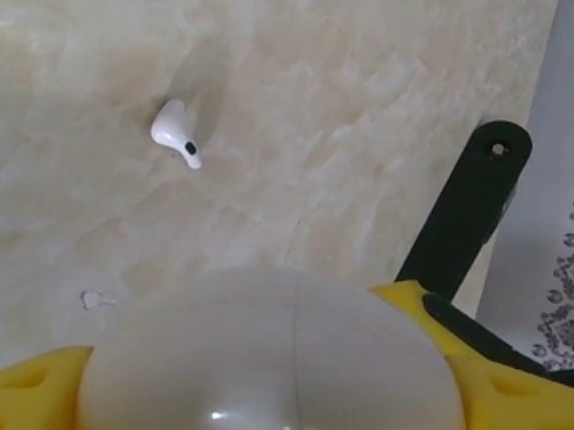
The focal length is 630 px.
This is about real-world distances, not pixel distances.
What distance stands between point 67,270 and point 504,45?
0.367 metres

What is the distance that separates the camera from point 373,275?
15.73 inches

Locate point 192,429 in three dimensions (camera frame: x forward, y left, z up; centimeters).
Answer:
(7.2, 1.1, -2.4)

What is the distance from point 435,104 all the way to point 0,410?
1.183ft

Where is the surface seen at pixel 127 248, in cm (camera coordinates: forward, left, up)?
(23.1, 5.9, -1.2)

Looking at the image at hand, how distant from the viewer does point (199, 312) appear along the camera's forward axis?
0.078 m

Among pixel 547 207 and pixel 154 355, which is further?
pixel 547 207

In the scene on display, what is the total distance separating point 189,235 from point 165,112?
0.059 meters

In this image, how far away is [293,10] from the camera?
10.29 inches

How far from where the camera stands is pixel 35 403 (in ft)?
0.241

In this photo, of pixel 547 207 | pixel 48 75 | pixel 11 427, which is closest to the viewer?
pixel 11 427

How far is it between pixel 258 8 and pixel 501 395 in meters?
0.199

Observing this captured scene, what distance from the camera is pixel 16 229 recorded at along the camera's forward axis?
0.631 feet

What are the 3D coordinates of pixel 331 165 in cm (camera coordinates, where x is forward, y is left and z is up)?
(32.3, -2.3, 2.6)

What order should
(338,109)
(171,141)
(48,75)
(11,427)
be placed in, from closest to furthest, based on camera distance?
(11,427), (48,75), (171,141), (338,109)

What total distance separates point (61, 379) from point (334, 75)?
24.4cm

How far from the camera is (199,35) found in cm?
22.5

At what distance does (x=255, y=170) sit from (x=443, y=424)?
20.6 centimetres

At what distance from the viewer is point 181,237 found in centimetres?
25.2

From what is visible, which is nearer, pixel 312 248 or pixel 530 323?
pixel 312 248

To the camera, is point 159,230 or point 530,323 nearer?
point 159,230

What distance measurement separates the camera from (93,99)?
0.198m

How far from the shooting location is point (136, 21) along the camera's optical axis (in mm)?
202
